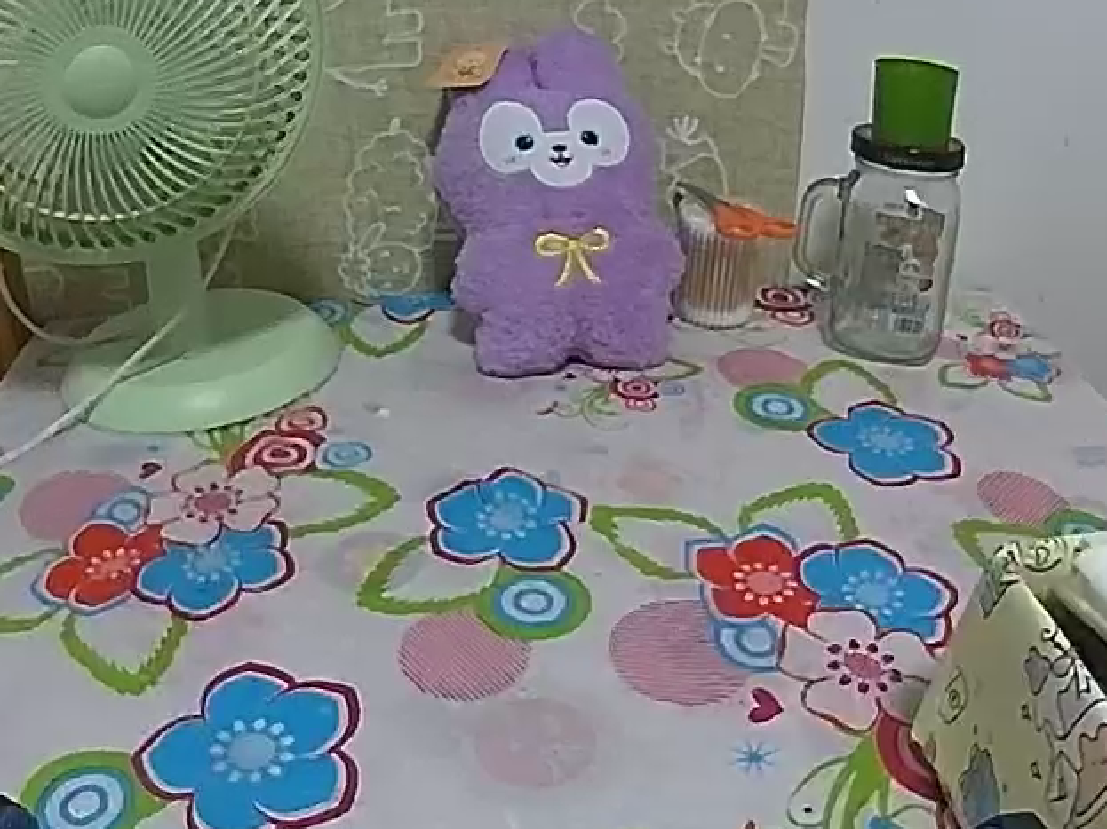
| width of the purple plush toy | 12.1 cm |
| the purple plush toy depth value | 62.3 cm |
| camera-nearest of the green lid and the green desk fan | the green desk fan |
